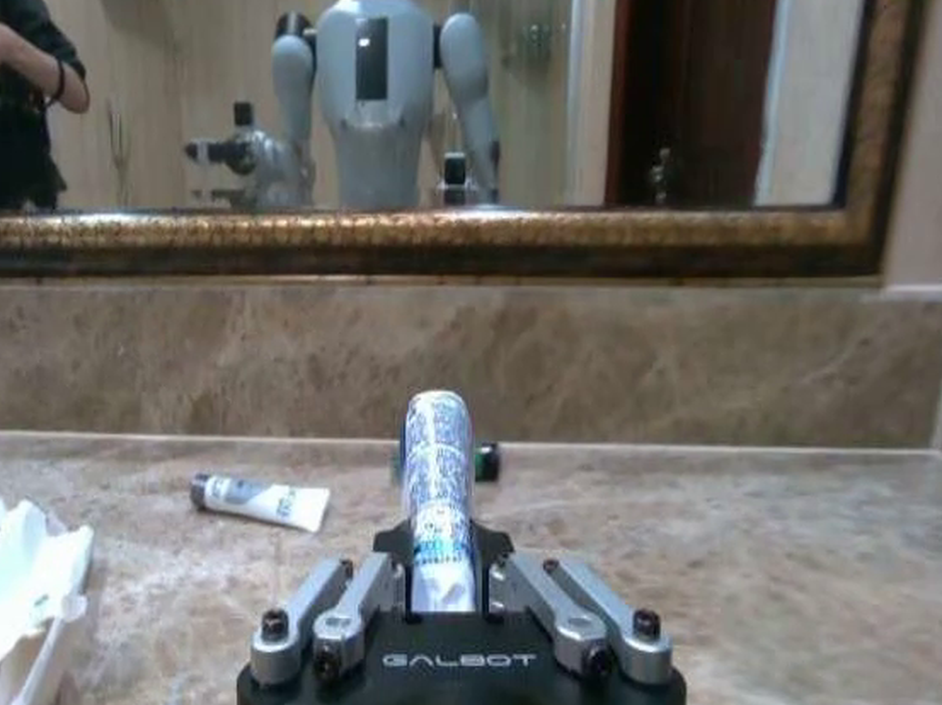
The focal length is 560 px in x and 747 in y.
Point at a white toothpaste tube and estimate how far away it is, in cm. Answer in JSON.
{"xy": [283, 504], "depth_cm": 45.0}
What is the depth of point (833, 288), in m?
0.520
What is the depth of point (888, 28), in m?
0.467
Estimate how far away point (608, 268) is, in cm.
53.0
